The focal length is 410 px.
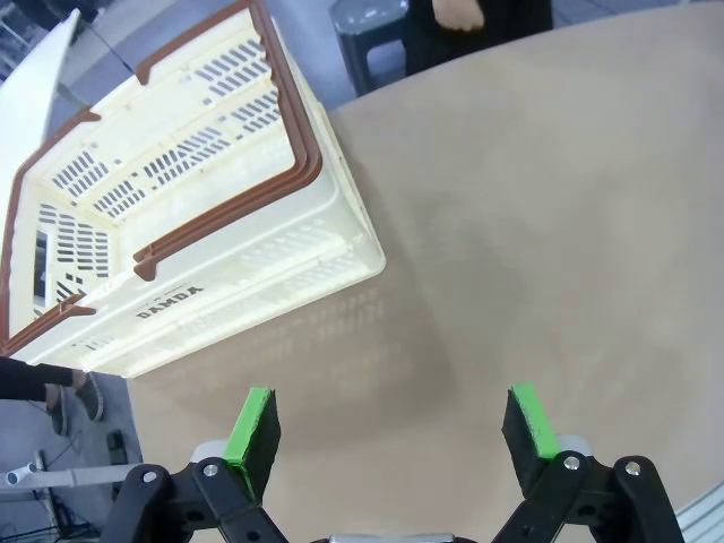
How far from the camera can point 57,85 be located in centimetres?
87.9

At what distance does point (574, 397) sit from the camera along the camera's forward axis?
0.341 meters

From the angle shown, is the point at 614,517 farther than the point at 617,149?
No

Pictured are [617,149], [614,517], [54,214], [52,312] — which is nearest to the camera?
[614,517]

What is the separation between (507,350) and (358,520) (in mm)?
225

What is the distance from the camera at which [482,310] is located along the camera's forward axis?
1.275 feet

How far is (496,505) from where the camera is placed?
0.332 meters

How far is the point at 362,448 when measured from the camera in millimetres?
382

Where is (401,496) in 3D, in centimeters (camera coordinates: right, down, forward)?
(3.9, 21.1, 35.9)

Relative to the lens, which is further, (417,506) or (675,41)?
(675,41)

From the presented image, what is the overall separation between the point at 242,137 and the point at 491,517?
0.526 meters

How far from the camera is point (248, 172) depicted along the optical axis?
1.679 feet

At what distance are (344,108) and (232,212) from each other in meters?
0.317

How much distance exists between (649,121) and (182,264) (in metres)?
0.527

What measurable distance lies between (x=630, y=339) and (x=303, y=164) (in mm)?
339

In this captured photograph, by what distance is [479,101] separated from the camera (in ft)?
1.492

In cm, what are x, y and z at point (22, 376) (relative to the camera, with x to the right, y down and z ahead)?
(-145.7, 41.9, 129.5)

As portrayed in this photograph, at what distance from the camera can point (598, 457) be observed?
31.7 cm

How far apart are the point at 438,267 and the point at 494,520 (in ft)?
0.853

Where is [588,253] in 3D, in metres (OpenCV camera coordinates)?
(0.231, -0.025, 0.373)

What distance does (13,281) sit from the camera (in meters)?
0.334

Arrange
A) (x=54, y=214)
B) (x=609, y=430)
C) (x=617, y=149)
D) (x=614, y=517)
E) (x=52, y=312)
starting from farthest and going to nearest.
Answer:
(x=54, y=214) > (x=617, y=149) > (x=609, y=430) > (x=52, y=312) > (x=614, y=517)

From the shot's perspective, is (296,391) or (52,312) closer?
(52,312)
